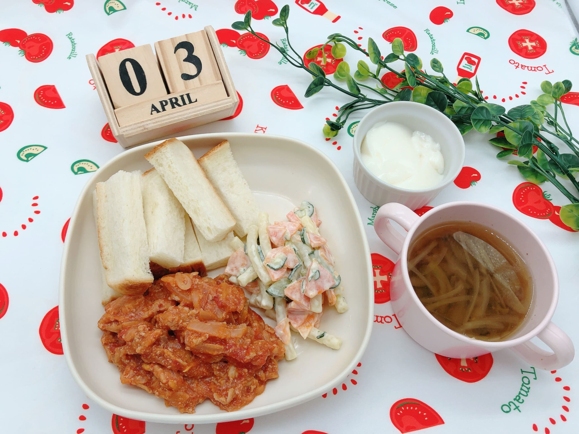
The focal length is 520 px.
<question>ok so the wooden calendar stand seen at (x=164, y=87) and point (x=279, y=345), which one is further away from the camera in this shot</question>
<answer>the wooden calendar stand seen at (x=164, y=87)</answer>
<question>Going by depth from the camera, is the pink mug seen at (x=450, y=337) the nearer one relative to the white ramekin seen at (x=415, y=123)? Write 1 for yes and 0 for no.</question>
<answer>1</answer>
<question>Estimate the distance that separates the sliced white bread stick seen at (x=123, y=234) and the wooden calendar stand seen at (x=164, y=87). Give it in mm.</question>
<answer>about 118mm</answer>
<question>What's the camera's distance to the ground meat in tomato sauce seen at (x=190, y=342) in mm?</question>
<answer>about 316mm</answer>
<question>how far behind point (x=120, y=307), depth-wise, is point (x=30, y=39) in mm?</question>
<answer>about 105mm</answer>
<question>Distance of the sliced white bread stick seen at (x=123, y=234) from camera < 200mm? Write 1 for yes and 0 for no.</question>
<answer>0</answer>
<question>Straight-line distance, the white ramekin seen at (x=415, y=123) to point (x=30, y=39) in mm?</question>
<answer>about 333mm</answer>
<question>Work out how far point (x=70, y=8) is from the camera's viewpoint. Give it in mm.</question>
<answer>about 461mm</answer>
